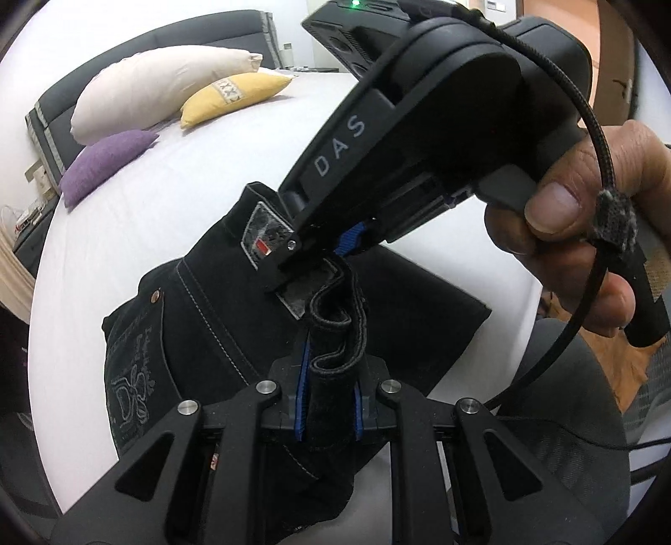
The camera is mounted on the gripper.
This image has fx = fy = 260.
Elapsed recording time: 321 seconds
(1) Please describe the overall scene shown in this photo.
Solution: The photo shows a bed with a white sheet, a dark headboard and several pillows, with a folded dark garment lying on it. Black gripper jaws hold part of the garment in the foreground, while a person's hand holds another black device marked "DAS" on the right. A wooden floor and part of a person's leg in grey clothing are also visible.
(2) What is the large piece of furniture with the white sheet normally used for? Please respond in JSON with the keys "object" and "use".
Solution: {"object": "bed", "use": "sleeping and resting"}
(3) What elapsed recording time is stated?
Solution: 321 seconds
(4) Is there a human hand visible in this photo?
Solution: Yes, on the right side.
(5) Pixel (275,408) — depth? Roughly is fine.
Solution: 69 mm
